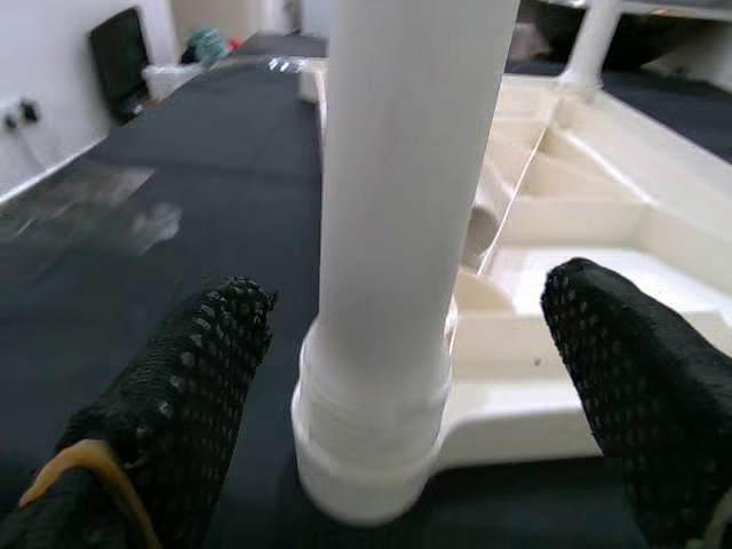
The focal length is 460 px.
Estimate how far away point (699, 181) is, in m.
0.375
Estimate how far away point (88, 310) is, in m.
0.233
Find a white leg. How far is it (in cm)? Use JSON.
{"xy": [580, 74], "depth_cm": 53.9}
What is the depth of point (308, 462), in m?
0.151
